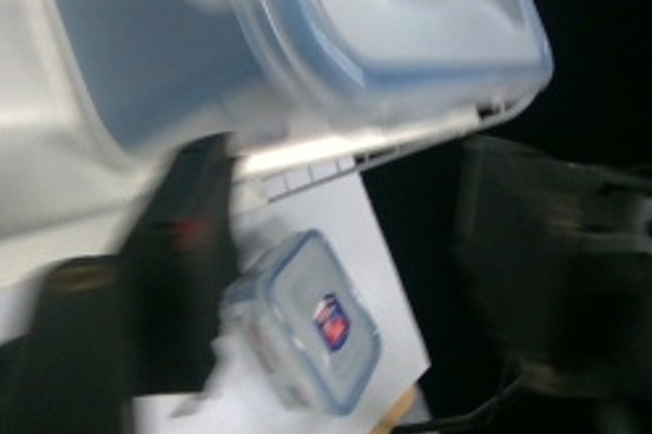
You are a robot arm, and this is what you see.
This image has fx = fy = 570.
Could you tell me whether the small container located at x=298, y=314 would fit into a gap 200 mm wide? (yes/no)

yes

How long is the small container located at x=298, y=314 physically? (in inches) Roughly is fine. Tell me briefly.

The physical length of the small container located at x=298, y=314 comes to roughly 5 in.

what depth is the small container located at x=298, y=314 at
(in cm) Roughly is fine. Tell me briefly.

The estimated depth of the small container located at x=298, y=314 from the camera is 40 cm.

